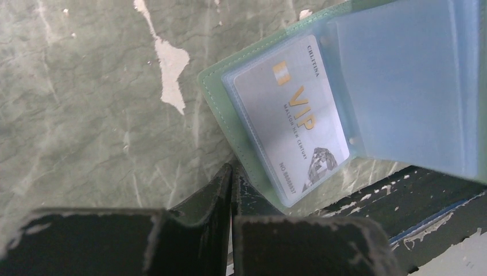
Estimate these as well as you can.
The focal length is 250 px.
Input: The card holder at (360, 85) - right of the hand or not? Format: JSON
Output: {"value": true}
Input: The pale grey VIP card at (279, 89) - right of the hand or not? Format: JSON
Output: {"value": true}
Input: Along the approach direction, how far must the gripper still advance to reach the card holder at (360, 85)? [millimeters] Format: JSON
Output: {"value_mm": 33}
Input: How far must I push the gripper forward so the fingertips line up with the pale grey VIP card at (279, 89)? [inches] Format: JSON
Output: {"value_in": 1.1}
